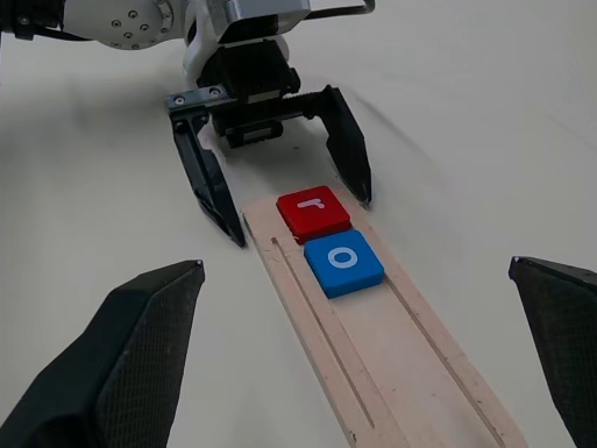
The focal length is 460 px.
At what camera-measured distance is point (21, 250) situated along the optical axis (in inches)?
9.80

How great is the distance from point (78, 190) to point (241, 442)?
7.32 inches

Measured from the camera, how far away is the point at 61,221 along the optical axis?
0.27 meters

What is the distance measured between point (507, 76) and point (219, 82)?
282 millimetres

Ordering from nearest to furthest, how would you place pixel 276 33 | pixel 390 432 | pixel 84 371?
pixel 84 371
pixel 390 432
pixel 276 33

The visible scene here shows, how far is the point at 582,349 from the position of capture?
2.98 inches

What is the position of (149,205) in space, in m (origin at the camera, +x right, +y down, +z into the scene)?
(-0.089, -0.011, 0.276)

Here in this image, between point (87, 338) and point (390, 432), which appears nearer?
point (87, 338)

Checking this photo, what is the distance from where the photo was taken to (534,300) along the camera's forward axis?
0.09 metres

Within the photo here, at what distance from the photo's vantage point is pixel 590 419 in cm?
7.3

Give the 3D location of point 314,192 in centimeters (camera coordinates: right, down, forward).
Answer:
(0.9, -1.8, 25.8)

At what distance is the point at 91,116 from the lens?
1.100ft

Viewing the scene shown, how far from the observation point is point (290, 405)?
193mm

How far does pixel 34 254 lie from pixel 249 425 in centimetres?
15.2

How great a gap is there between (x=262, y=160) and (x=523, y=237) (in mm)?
166

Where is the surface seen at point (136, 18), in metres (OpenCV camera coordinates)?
(-0.102, -0.130, 0.293)

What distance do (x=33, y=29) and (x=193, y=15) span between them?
0.10 m

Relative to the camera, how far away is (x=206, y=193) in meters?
0.25

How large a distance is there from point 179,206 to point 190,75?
0.08m

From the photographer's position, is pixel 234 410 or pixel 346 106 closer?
pixel 234 410

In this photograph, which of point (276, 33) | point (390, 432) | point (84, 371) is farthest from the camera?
point (276, 33)

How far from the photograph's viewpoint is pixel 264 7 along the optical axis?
20.4cm

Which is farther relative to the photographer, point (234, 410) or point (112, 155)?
point (112, 155)
